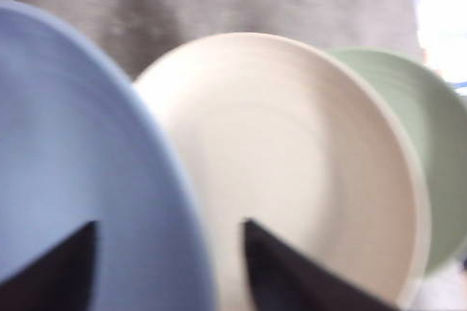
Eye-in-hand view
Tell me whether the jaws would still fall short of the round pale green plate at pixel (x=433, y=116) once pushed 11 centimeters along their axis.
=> Yep
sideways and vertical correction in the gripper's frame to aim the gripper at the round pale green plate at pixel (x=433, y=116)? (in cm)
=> The gripper should go 19.8 centimeters right and 2.3 centimeters down.
